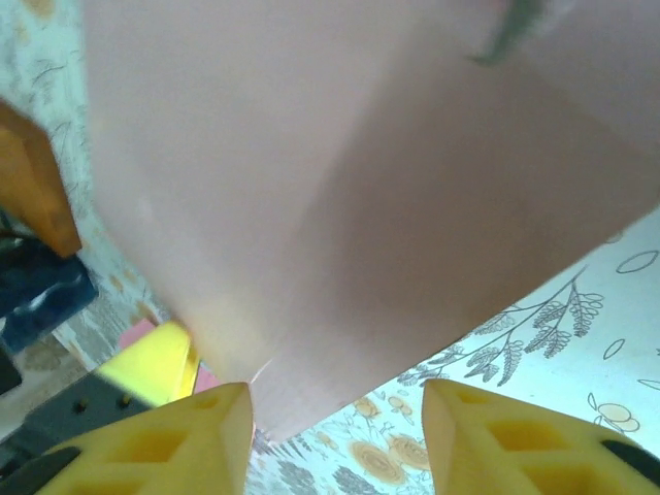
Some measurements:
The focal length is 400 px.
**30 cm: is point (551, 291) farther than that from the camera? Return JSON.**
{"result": false}

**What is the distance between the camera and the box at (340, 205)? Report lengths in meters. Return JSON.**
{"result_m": 0.099}

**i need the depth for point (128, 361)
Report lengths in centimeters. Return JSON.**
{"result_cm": 17.8}

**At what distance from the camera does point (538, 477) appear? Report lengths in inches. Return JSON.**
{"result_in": 2.3}

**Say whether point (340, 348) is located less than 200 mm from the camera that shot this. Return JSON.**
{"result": true}

